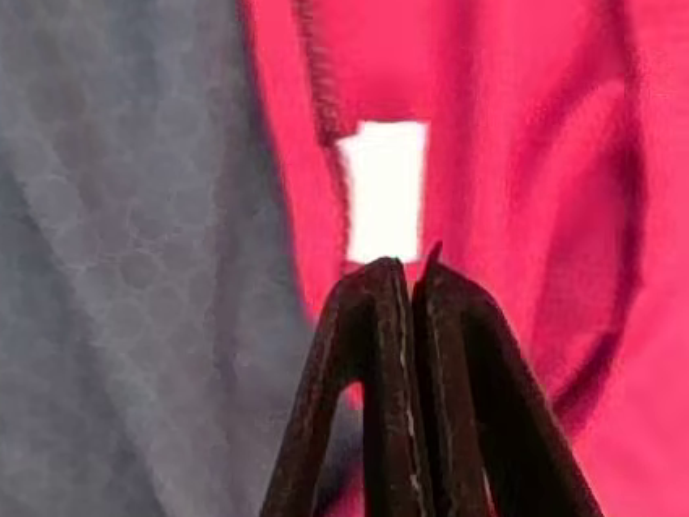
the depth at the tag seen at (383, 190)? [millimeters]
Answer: 191 millimeters
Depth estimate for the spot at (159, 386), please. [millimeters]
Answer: 192 millimeters
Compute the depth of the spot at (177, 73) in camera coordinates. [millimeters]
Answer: 178 millimeters
